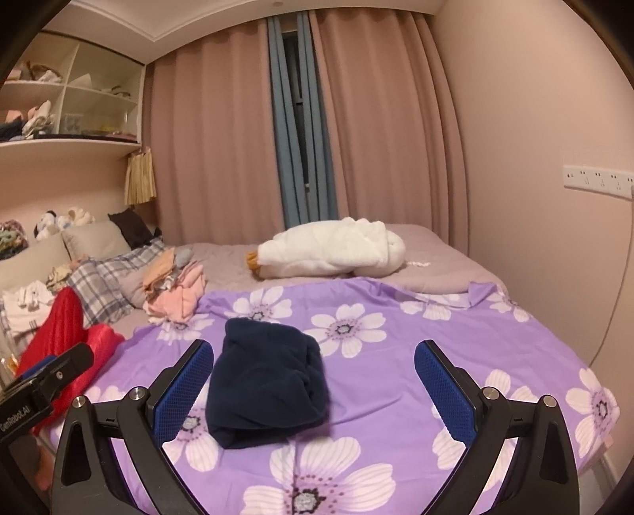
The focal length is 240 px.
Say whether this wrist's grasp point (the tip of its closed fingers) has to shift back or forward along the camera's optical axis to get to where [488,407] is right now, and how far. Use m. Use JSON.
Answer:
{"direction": "back", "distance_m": 0.074}

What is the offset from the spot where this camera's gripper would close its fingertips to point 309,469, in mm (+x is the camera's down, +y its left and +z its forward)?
(226, 10, 116)

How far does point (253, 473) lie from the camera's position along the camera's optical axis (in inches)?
9.37

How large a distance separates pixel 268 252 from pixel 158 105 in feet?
5.54

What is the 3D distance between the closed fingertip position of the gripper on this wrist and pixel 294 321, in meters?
0.61

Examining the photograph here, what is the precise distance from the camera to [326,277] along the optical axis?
878 mm

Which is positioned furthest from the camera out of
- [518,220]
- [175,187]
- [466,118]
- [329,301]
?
[175,187]

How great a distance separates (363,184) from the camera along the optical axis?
58.15 inches

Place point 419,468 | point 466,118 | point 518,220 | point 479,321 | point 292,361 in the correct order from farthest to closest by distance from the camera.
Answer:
point 466,118 → point 518,220 → point 479,321 → point 292,361 → point 419,468

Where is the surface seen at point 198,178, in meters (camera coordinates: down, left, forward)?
(-0.665, 0.839, 1.498)

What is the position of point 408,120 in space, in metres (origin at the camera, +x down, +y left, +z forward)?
(-1.018, -0.619, 1.331)

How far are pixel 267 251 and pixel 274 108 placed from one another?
1.11 metres

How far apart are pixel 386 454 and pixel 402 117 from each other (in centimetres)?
174.0

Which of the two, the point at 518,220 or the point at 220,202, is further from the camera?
the point at 220,202

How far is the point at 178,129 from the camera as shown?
1.37m

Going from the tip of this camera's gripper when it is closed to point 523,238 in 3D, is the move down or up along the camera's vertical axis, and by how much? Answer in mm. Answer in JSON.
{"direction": "up", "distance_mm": 207}

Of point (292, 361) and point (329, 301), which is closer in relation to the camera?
point (292, 361)

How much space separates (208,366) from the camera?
3.96 inches

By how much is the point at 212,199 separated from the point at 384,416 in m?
1.65

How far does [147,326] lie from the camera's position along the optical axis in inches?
28.03

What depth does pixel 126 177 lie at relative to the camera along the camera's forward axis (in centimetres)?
136.1

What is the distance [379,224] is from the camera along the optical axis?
3.041 ft

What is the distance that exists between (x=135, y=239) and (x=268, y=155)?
1040mm

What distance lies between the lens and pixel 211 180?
1506mm

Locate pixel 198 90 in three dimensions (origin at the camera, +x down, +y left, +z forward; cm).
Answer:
(-133.8, 87.2, 127.1)

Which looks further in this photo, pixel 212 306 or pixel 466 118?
pixel 466 118

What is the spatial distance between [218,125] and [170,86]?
0.67 m
